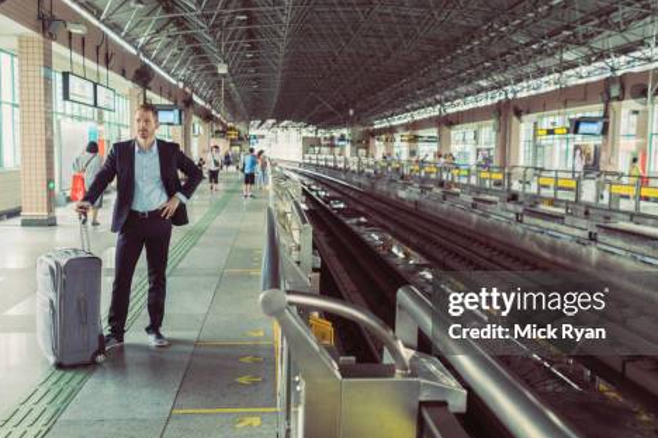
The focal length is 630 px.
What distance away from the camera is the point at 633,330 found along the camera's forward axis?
663 centimetres

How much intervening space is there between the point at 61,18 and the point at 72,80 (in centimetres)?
196

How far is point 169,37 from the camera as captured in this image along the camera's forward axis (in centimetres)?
2706

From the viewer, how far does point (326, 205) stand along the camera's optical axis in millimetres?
21676

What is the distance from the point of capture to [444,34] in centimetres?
3070

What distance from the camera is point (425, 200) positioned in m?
22.2

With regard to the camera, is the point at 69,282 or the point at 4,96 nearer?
the point at 69,282

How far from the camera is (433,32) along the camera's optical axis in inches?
1204

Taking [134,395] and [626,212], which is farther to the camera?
[626,212]

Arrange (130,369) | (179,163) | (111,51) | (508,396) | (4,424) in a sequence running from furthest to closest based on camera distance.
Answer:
(111,51), (179,163), (130,369), (4,424), (508,396)

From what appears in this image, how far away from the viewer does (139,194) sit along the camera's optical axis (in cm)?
492

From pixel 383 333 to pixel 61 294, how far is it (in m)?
3.64

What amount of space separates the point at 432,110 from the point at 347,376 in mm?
55514

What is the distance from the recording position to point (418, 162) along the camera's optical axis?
31618mm

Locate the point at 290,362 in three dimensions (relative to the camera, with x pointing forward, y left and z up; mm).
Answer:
(1854, 112, -421)

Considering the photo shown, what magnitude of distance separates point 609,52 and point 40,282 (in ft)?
91.3

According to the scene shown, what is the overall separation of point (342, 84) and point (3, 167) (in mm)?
35086

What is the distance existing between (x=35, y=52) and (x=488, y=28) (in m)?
19.3

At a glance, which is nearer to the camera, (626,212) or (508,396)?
(508,396)

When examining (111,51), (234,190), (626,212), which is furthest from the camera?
(234,190)

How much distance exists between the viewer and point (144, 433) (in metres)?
3.39

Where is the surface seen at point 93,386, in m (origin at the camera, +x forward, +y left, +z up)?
(4.10, 1.50, -1.07)

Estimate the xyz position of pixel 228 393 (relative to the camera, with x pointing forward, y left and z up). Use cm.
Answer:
(396, 62, -109)
